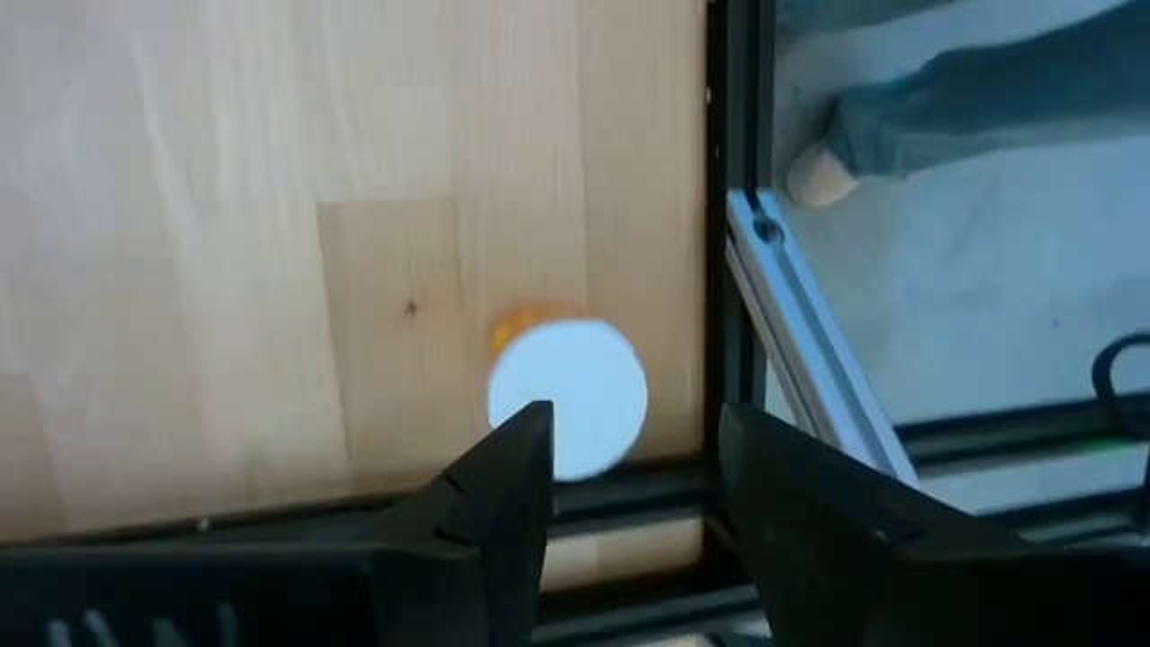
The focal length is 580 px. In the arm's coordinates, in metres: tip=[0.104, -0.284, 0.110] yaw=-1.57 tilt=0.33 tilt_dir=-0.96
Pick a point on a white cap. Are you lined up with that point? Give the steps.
White cap: pixel (568, 365)
Spot straight below the gripper: (566, 369)
Gap right in the picture ≈ 0.001 m
Gap up in the picture ≈ 0.001 m
Picture right, in the arm's axes = (cos(yaw), sin(yaw)) = (cos(-1.57), sin(-1.57)) = (0.001, -1.000)
Picture up, in the arm's axes = (-sin(yaw), cos(yaw)) = (1.000, 0.001)
Move = gap right × picture right + gap up × picture up = 0.001 × (0.001, -1.000) + 0.001 × (1.000, 0.001) = (0.001, -0.001) m
Target = tip + move = (0.104, -0.284) + (0.001, -0.001) = (0.105, -0.285) m
Distance to move = √(0.001² + (-0.001)²) = 0.001 m
Lined up (within 0.02 m)? 0.001 < 0.02, so yes
